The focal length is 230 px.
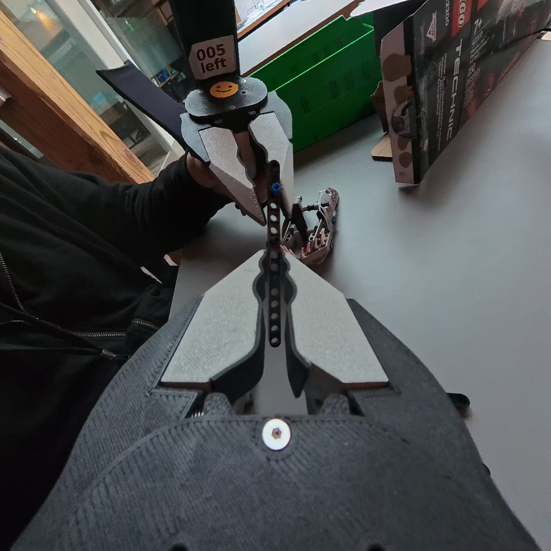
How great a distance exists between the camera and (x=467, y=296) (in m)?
0.174

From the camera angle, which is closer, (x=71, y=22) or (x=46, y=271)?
(x=46, y=271)

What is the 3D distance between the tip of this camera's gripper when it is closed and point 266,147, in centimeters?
8.7

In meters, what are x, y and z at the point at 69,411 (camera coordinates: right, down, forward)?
(-0.229, 0.152, 0.257)

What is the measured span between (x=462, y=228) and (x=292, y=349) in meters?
0.218

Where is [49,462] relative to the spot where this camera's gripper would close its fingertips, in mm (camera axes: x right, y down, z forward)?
(-236, 210, 90)

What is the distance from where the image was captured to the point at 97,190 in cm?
36.6

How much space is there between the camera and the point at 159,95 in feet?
4.074

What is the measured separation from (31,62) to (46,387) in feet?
3.282

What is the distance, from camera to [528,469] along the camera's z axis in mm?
118

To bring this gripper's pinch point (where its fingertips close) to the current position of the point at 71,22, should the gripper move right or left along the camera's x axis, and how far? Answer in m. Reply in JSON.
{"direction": "left", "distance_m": 2.638}

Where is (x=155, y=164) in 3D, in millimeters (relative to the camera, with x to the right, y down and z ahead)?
(-1983, -1832, 3808)

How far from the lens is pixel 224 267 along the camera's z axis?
12.79 inches

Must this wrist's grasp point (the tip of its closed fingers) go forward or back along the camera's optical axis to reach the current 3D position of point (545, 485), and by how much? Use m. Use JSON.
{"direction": "back", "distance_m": 0.040}

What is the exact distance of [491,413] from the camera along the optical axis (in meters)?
0.134

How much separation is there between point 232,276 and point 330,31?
1.904 ft

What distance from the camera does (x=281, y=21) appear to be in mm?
1036

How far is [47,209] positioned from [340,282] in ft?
1.296

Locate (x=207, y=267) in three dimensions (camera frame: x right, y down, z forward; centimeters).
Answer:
(-10.2, -1.2, 34.5)

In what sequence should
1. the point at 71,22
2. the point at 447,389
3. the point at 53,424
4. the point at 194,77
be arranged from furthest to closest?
the point at 71,22
the point at 53,424
the point at 194,77
the point at 447,389

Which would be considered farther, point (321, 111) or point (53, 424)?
point (321, 111)

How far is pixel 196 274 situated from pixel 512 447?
1.131 feet

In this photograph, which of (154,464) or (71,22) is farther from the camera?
(71,22)

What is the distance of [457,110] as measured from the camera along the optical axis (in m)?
0.249

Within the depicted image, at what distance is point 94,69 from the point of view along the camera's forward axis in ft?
10.793

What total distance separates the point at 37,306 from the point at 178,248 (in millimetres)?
194

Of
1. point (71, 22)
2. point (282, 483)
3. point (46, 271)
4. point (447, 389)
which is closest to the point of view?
point (282, 483)
